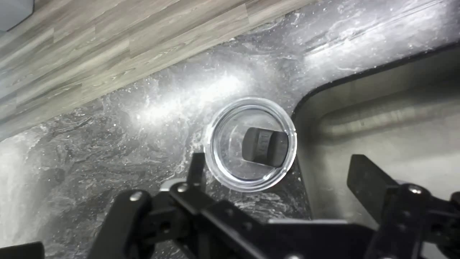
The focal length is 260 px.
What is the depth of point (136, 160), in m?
0.313
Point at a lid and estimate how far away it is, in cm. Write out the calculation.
Pixel: (230, 144)
Endpoints: (250, 96), (250, 192)
Apparent span = 192 − 96 = 96 px
Physical span ≈ 9.2 cm
Distance = focal length × physical span / apparent span = 260 × 9.2 / 96 = 24.9 cm
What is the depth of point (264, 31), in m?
0.270
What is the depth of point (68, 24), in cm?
186.1
